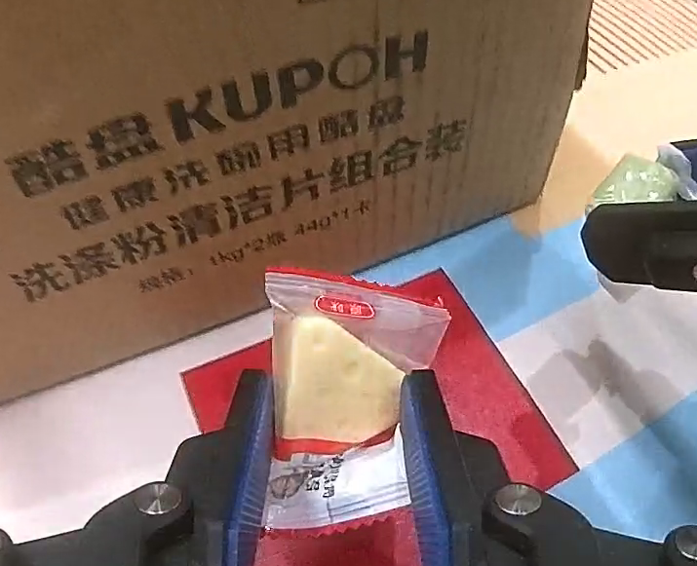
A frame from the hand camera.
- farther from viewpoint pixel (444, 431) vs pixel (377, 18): Pixel (377, 18)
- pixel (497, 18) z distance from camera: 141 mm
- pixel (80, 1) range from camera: 95 mm
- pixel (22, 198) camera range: 123 mm
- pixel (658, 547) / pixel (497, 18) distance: 127 mm
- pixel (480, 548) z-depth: 75 mm
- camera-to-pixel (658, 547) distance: 73 mm
